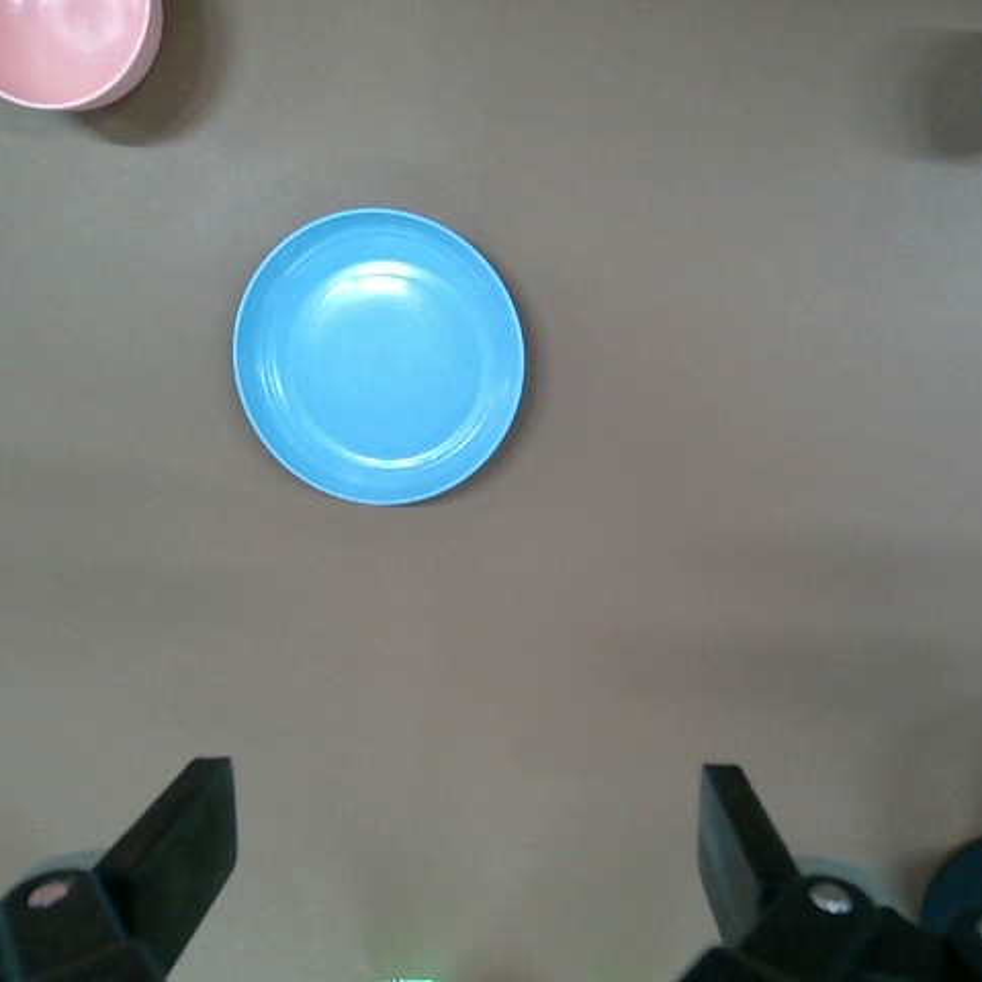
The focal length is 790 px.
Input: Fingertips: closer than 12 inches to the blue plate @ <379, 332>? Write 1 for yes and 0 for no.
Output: 0
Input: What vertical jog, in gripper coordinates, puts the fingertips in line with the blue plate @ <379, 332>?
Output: 5.0 inches up
